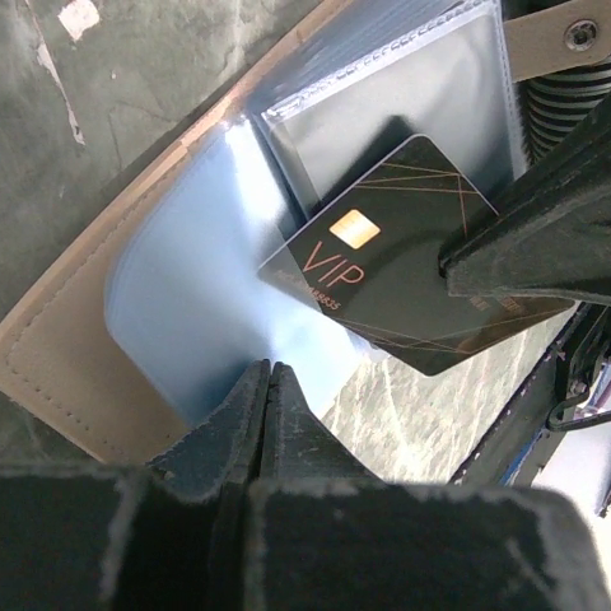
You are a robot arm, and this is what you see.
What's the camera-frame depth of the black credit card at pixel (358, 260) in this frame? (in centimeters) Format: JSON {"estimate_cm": 14.5}
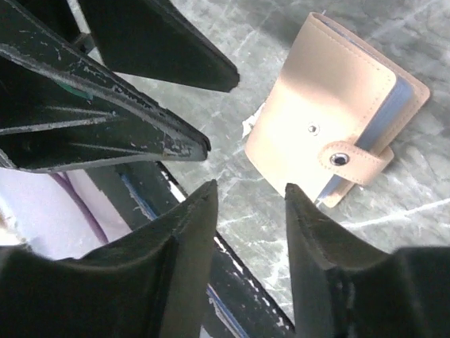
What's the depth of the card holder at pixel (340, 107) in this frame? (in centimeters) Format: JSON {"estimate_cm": 18.7}
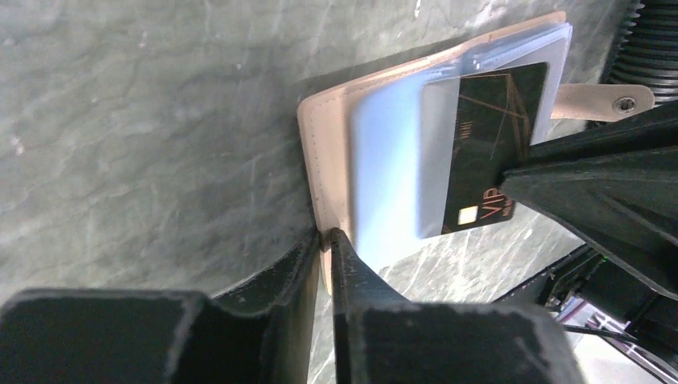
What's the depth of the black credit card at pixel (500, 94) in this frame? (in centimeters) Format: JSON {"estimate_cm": 14.4}
